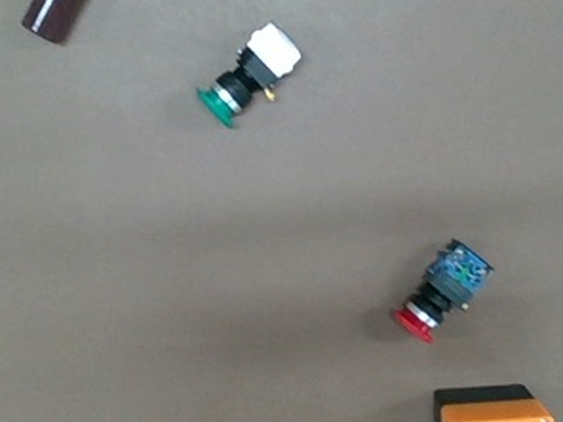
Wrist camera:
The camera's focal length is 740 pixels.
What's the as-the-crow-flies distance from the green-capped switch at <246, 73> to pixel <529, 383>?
around 33.9 cm
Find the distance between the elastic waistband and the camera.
I can't see the elastic waistband here.
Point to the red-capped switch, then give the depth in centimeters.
<442, 287>, 56.3 cm
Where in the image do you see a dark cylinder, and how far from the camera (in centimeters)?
<56, 0>, 52.8 cm
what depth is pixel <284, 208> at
around 57.9 cm
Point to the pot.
I don't see a pot.
